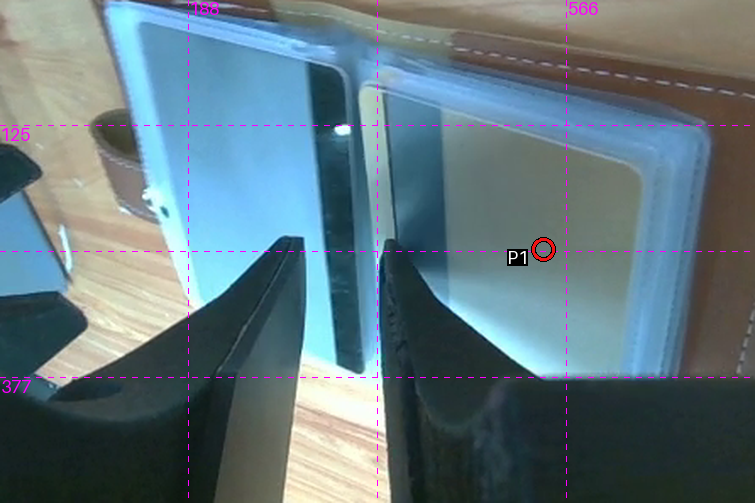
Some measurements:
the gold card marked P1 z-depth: 12.4 centimeters
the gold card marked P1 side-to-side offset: 3.6 centimeters right
